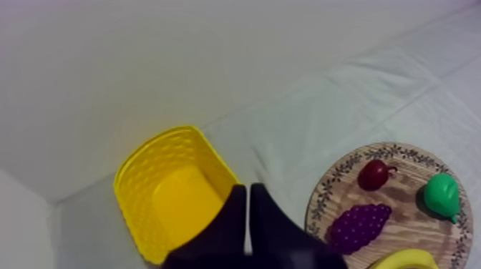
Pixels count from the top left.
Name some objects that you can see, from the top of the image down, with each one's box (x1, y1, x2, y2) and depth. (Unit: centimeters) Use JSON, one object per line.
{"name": "yellow plastic basket", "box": [114, 127, 240, 264], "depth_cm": 56.4}
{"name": "round wooden plate", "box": [306, 142, 473, 269], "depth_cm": 48.1}
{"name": "red toy cherry", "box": [358, 160, 397, 191], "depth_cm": 44.5}
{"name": "green toy pear", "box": [424, 173, 460, 223], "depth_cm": 37.3}
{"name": "purple toy grapes", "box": [330, 204, 392, 254], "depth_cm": 39.2}

